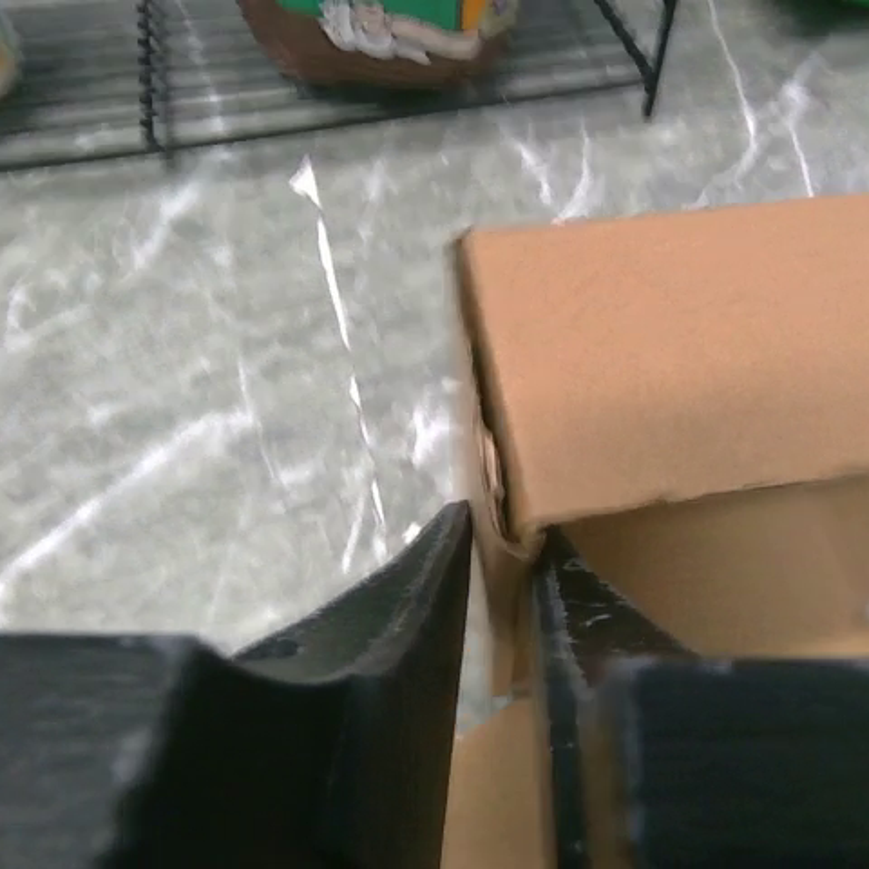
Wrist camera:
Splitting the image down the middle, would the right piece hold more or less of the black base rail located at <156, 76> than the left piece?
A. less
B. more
A. less
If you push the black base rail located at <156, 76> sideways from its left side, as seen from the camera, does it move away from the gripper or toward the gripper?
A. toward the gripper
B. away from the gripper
A. toward the gripper
